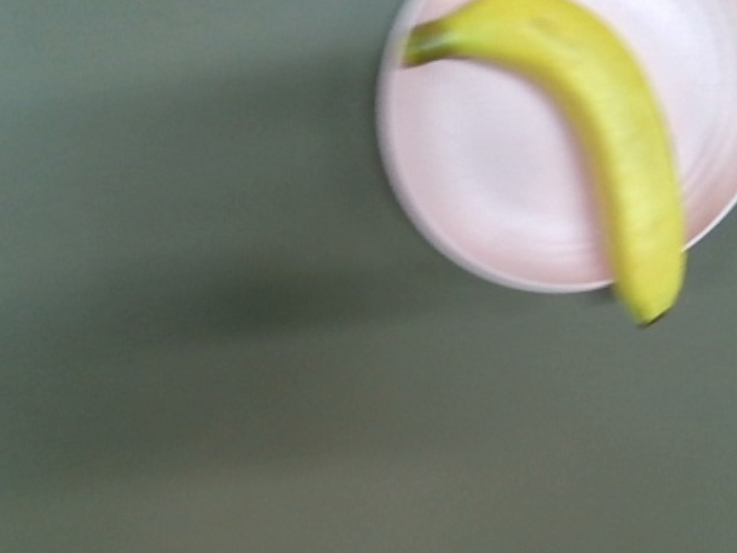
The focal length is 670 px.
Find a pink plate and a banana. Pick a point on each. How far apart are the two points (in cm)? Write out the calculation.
Pink plate: pixel (481, 156), depth ≈ 36.8 cm
Banana: pixel (531, 32), depth ≈ 31.2 cm
Difference in the image plane ≈ 4.7 cm
Depth difference = 36.8 - 31.2 = 5.6 cm
Total distance = sqrt(difference in the image plane^2 + depth difference^2) = sqrt(4.7^2 + 5.6^2) = 7.3 cm
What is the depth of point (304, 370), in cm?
43.8
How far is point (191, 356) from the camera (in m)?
0.439
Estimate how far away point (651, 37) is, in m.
0.339
